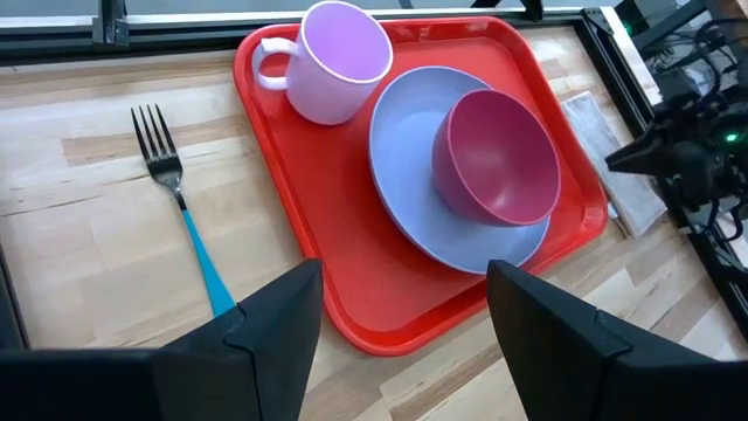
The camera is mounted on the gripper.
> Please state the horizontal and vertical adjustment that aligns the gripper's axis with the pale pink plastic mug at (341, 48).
It needs 4.6 centimetres left and 8.2 centimetres up.
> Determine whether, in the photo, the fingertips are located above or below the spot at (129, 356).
In the photo, the fingertips are above the spot at (129, 356).
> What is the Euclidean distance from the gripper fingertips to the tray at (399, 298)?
Something like 28.2 centimetres.
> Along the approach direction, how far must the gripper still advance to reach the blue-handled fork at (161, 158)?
Around 22.2 centimetres to go.
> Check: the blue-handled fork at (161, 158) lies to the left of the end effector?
yes
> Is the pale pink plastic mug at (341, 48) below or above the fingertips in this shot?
In the shot, the pale pink plastic mug at (341, 48) is above the fingertips.
